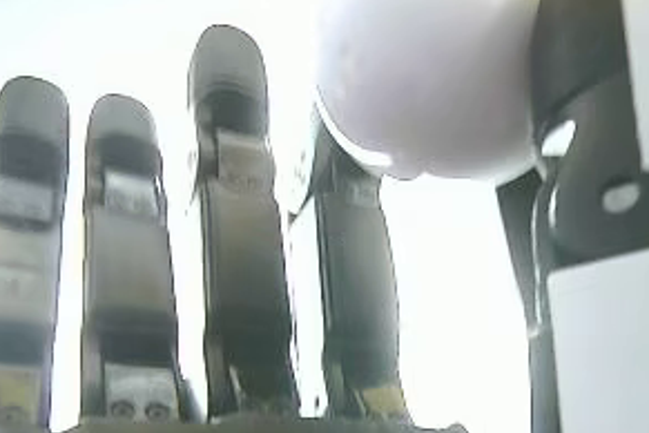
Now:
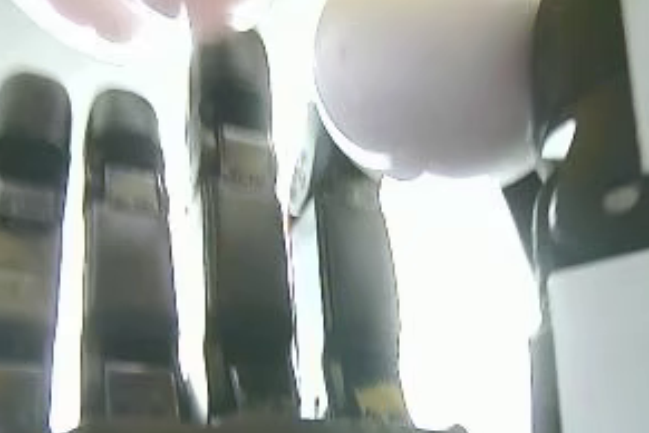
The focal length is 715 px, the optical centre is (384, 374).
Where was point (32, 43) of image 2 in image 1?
out of view
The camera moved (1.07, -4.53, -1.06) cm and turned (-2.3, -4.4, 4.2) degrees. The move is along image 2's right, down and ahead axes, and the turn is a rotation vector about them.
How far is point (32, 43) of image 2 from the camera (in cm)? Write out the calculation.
In image 1: out of view, so can't triangulate
Estimated depth ~ 31.8 cm
